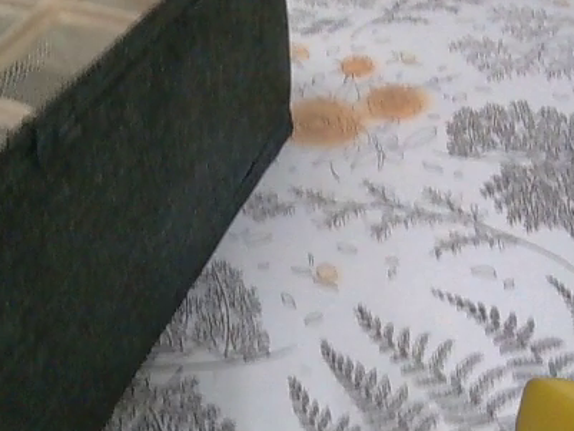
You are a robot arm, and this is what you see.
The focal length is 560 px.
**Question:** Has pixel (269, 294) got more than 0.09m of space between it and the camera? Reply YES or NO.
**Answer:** YES

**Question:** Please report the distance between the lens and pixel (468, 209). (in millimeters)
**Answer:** 240mm from the camera.

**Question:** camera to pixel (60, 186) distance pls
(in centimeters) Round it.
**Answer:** It's 12cm away.

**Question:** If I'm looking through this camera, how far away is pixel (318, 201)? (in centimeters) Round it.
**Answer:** 24cm.

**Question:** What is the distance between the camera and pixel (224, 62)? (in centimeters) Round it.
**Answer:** About 18cm from the camera.

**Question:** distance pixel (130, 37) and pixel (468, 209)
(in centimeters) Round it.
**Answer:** Around 16cm.

